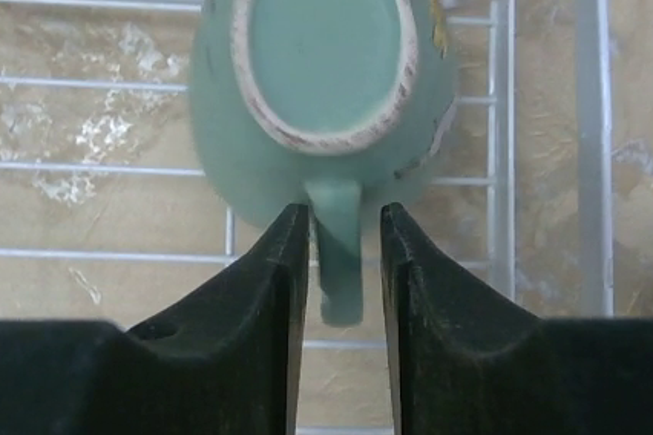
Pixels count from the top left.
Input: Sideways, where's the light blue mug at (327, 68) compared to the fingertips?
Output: 0.004 metres left
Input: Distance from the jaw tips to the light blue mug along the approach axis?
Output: 0.014 metres
